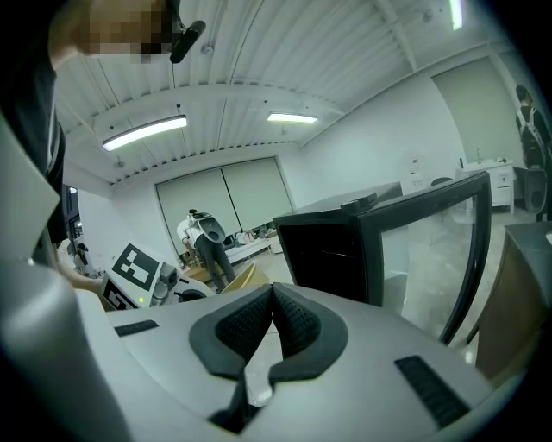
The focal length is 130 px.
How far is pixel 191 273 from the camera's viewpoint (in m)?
2.190

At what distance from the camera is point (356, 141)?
8.440 feet

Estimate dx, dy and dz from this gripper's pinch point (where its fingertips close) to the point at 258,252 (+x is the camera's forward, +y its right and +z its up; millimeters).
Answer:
(3460, -461, -900)

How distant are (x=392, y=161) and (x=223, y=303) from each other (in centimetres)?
343.4

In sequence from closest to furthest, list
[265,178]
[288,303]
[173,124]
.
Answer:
[288,303] → [173,124] → [265,178]

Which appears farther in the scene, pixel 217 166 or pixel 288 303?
pixel 217 166

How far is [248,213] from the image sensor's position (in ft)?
12.097

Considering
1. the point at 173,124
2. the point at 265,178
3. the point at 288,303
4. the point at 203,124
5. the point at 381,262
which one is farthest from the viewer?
the point at 265,178

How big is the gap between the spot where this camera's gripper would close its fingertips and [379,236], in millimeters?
175

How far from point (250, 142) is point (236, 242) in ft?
9.083

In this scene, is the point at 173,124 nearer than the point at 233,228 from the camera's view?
Yes

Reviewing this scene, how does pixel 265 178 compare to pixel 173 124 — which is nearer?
pixel 173 124

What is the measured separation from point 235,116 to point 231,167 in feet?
5.060

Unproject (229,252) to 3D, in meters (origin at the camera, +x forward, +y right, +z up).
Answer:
(3.279, -1.190, -0.898)

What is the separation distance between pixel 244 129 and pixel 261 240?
2.791 m

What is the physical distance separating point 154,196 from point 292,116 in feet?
11.505

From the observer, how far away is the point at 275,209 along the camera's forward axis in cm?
402.5

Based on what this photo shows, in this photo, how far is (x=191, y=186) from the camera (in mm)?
2976

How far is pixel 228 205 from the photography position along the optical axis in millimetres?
3407

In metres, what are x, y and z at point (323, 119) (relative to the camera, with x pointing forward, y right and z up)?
(2.909, 1.317, 2.668)

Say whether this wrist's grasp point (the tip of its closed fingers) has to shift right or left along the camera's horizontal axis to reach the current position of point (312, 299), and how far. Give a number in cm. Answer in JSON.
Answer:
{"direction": "right", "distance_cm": 3.1}

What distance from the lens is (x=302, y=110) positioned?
7.940 feet

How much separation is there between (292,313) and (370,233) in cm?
15.9

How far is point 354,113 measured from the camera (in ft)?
7.629

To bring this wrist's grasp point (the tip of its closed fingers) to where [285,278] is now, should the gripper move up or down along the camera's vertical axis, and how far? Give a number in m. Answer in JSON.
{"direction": "down", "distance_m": 0.875}

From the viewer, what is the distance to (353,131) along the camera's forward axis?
100.52 inches

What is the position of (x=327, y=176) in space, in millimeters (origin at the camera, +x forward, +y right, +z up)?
(3638, 1556, 1248)
